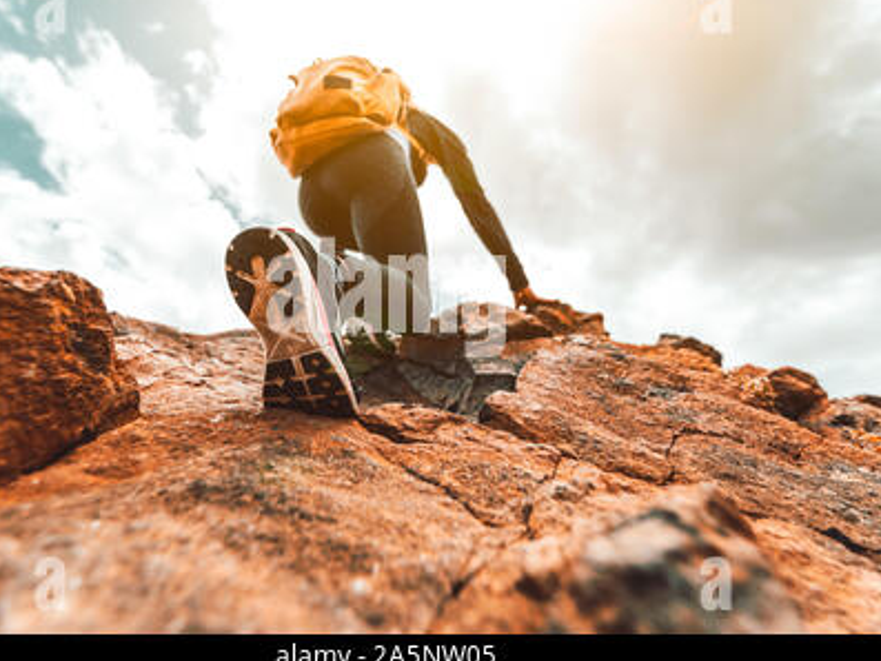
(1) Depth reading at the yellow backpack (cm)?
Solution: 92.6 cm.
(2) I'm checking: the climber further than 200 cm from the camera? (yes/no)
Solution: No.
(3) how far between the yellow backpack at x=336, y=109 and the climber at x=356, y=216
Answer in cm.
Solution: 22.4 cm.
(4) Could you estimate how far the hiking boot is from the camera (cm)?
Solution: 60.0 cm.
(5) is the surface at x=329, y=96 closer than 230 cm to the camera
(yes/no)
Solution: Yes.
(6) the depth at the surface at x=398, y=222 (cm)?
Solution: 94.2 cm.
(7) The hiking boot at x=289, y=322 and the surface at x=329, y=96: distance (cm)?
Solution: 56.9 cm.
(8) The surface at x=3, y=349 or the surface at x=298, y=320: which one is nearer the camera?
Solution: The surface at x=3, y=349.
